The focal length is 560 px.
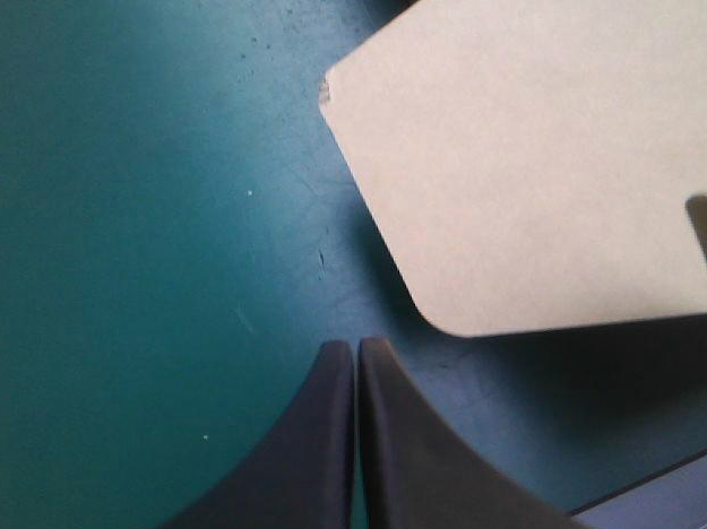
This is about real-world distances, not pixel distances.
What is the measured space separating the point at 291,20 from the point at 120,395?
0.797ft

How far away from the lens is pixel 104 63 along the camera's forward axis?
1.128 feet

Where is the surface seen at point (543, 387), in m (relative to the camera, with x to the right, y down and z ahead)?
(0.100, 0.064, 0.301)

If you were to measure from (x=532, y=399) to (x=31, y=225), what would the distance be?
29.6 centimetres

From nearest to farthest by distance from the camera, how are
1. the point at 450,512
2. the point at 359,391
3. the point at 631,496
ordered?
the point at 450,512 → the point at 359,391 → the point at 631,496

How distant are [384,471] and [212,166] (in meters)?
0.28

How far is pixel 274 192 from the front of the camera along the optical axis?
12.80 inches

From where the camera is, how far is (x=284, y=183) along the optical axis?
32.6 centimetres

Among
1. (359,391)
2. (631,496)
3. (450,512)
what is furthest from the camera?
(631,496)

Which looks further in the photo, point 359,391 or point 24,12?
point 24,12

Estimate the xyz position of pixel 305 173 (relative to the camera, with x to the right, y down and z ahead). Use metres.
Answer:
(-0.028, -0.054, 0.327)

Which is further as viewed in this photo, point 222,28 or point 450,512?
point 222,28

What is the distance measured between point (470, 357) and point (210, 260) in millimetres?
153

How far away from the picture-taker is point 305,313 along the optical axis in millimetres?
311

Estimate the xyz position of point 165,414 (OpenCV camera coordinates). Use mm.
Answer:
(-100, 79, 303)

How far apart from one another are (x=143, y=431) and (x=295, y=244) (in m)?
0.13

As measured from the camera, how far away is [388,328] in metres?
0.31

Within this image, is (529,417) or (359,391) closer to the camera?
(359,391)

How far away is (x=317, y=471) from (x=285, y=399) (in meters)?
0.24

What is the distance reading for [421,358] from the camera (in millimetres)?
305

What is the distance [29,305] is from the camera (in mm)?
316

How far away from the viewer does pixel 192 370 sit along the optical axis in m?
0.31

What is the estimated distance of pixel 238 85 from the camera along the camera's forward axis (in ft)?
1.11
